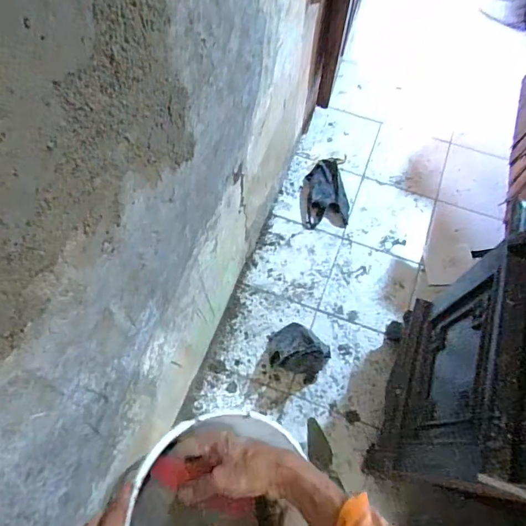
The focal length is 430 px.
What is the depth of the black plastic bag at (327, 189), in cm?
167.4
